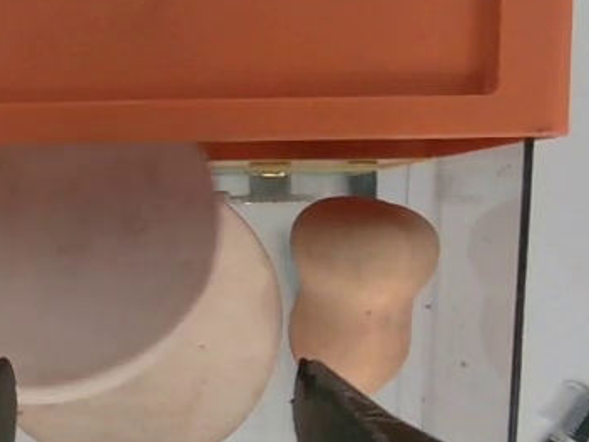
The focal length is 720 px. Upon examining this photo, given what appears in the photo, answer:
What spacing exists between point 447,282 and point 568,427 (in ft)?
0.320

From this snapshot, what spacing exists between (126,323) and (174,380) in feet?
0.107

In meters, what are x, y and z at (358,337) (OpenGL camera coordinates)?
(0.016, -0.030, -0.188)

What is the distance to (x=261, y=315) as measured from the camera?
0.194m

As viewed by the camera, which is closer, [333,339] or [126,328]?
[126,328]

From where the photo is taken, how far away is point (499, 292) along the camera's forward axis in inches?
15.15

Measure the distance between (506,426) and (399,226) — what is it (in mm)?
241

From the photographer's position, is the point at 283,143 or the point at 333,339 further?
the point at 333,339

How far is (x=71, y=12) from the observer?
142 mm

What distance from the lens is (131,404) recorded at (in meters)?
0.193

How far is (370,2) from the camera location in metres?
0.151

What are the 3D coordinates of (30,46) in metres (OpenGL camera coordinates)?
(-0.053, 0.035, -0.141)

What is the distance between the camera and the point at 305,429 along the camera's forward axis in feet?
0.435

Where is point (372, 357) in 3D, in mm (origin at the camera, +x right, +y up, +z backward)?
(19, -35, -190)

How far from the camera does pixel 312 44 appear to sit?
0.149m

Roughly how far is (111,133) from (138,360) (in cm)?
5.7

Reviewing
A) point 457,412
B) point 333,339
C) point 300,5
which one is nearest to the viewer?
point 300,5

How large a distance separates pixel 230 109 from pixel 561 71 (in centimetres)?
6.5

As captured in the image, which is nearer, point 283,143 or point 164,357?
point 283,143

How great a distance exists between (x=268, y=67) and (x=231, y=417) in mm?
101

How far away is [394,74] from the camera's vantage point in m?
0.152

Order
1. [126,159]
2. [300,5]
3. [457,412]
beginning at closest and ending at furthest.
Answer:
[300,5]
[126,159]
[457,412]

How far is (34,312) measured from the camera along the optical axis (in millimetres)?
166
